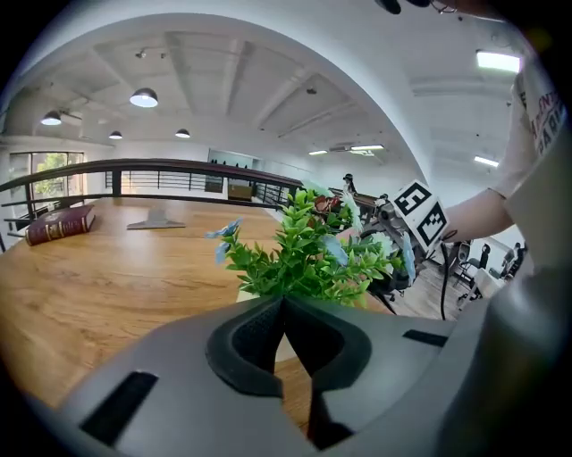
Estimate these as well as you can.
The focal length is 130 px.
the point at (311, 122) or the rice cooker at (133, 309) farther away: rice cooker not visible
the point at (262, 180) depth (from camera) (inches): 36.0
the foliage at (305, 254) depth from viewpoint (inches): 4.3
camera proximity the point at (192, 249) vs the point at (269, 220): point at (192, 249)
